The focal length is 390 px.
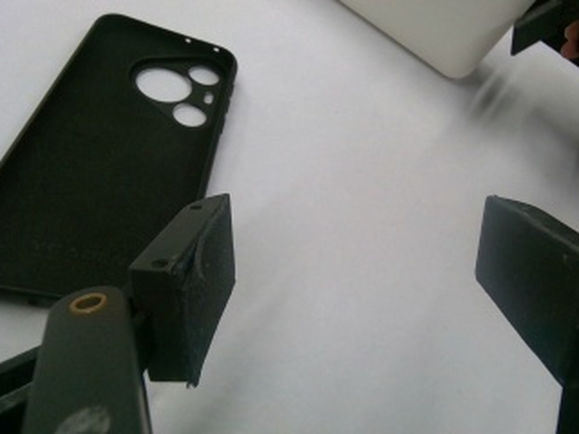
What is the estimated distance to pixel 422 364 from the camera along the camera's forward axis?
0.179m

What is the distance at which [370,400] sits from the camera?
163 millimetres

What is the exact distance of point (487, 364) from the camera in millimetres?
189

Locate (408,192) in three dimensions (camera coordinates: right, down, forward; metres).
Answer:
(0.074, -0.015, 0.240)

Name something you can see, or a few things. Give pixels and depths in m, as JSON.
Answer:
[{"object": "phone case", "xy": [82, 172], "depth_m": 0.178}]

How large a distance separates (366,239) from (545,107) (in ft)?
0.946

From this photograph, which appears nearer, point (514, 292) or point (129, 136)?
point (514, 292)

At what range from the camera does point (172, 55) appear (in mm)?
235

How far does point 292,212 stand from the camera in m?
0.204

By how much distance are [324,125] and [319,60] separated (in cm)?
6.8

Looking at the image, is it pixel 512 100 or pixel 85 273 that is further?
pixel 512 100

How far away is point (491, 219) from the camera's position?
0.097 metres

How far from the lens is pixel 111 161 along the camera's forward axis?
0.607 ft

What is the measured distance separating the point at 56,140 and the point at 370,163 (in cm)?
16.6

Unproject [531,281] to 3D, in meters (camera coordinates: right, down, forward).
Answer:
(0.052, 0.014, 0.081)

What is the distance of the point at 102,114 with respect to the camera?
19.8 cm

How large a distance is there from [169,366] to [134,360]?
2.0cm

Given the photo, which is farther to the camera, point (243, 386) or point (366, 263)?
point (366, 263)
